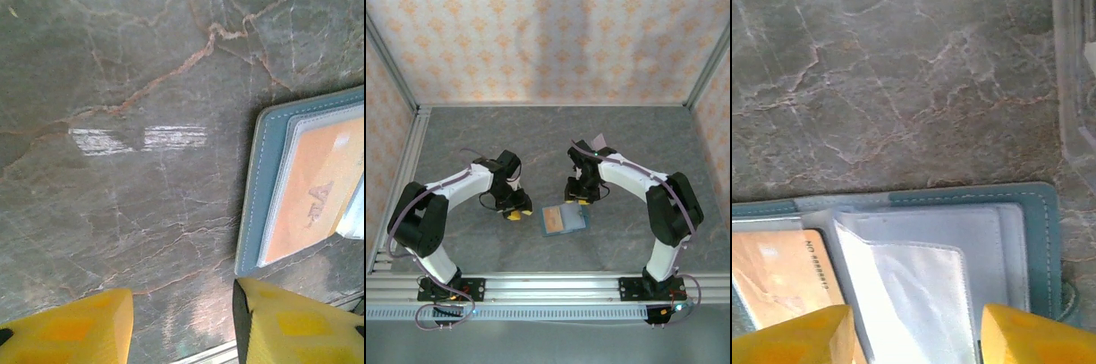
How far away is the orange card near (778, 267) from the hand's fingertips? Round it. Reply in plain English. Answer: The Euclidean distance from the gripper fingertips to the orange card near (778, 267) is 3 inches.
